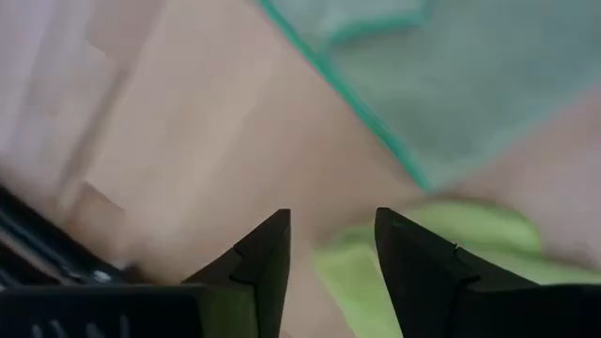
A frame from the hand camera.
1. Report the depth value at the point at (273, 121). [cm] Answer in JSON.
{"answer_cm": 21.8}
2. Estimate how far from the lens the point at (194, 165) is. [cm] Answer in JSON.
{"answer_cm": 23.7}
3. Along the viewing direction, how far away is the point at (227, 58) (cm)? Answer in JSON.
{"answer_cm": 21.5}
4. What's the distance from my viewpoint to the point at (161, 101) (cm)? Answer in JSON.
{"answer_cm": 23.2}
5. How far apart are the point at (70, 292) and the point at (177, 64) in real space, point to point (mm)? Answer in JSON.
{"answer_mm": 221}
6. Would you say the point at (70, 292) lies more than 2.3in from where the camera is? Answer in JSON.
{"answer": false}
